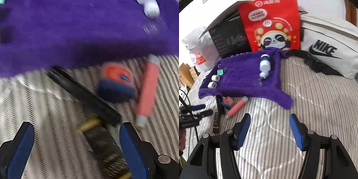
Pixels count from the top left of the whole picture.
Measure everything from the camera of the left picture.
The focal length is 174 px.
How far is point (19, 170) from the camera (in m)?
0.082
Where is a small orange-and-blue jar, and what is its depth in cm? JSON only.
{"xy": [117, 83], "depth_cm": 15.3}
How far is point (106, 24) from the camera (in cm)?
20.9
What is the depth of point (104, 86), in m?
0.152
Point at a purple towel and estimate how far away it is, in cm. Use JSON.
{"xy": [65, 20], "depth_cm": 20.2}
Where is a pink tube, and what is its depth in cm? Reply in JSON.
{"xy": [147, 91], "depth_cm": 16.5}
